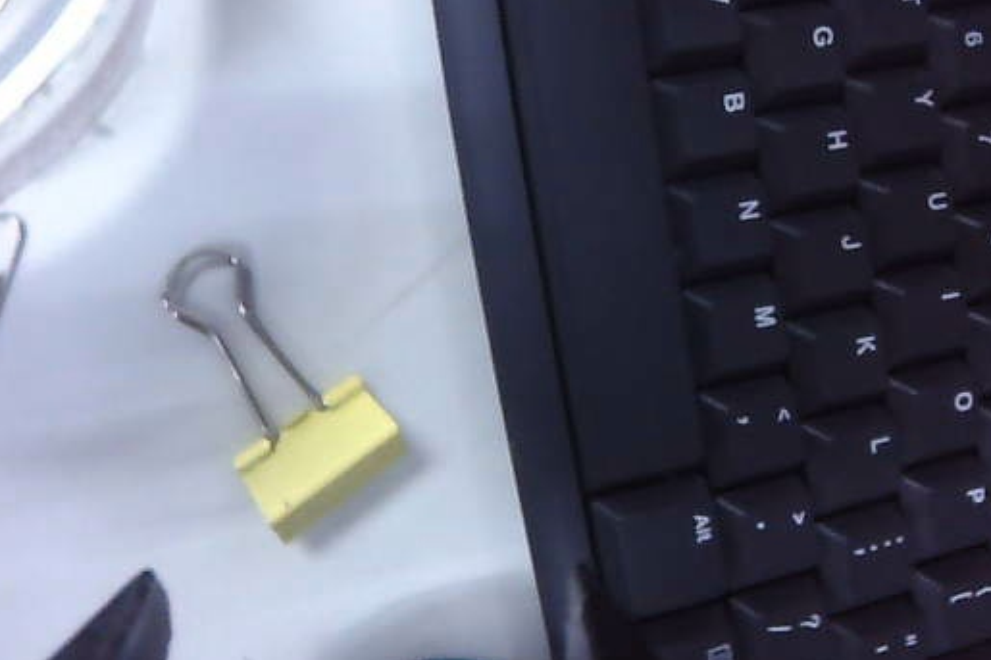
Q: What's the left/right, up/down, in/out move that gets the jaws onto the black keyboard near <751, 10>? Roughly is fine. Say it as you would aloud.
A: six centimetres to the right; three centimetres up; nine centimetres forward
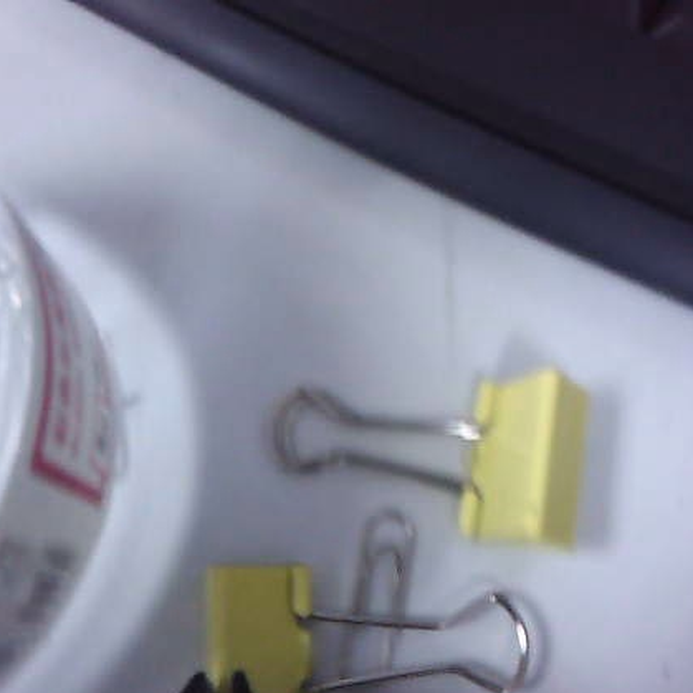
Q: What's the left/right, up/down, in/out move that gets the jaws onto the paper clip near <520, 495>? Roughly is fine. Say it as you would aloud.
A: four centimetres to the right; one centimetre up; two centimetres forward
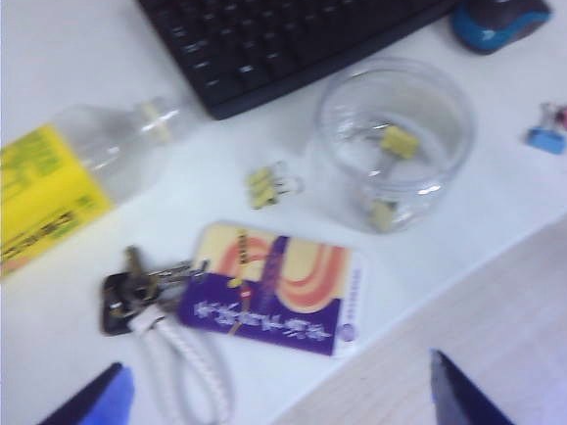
Q: What's the left/right, up/down, in/out move that gets the jaws onto the mouse near <505, 11>? Roughly is fine. Say it as you would aloud.
A: sixteen centimetres to the right; three centimetres up; thirty-three centimetres forward
